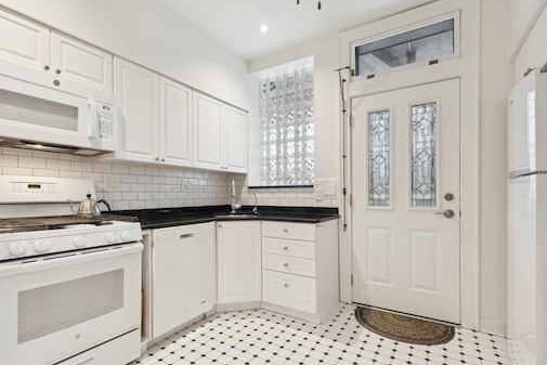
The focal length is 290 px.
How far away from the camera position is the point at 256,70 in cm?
365

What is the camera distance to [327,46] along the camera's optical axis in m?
3.23

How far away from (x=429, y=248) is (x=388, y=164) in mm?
851

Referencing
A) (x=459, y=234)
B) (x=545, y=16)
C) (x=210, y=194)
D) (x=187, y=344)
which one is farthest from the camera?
(x=210, y=194)

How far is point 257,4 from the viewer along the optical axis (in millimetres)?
2675

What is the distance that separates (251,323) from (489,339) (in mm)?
1883

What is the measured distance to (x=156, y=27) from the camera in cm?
252

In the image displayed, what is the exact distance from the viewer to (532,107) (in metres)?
1.62

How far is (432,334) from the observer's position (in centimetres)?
235

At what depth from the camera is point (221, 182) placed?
3695 mm

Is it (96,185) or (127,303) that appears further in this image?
(96,185)

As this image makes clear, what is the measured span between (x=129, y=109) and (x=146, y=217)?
0.97m

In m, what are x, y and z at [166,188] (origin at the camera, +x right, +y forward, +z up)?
(-1.11, 2.95, -0.07)

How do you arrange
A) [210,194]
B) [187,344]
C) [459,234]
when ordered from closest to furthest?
[187,344]
[459,234]
[210,194]

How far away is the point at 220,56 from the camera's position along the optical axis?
325 centimetres

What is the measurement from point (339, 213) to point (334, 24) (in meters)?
1.89

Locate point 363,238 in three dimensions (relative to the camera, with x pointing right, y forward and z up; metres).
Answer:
(0.89, 2.94, -0.57)

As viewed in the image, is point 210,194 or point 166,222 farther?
point 210,194

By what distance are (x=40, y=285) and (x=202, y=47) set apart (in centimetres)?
251

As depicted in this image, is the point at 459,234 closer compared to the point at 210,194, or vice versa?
the point at 459,234

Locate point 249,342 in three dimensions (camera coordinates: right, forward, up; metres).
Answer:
(-0.19, 2.16, -1.23)

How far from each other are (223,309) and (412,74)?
111 inches

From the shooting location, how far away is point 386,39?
9.77 ft
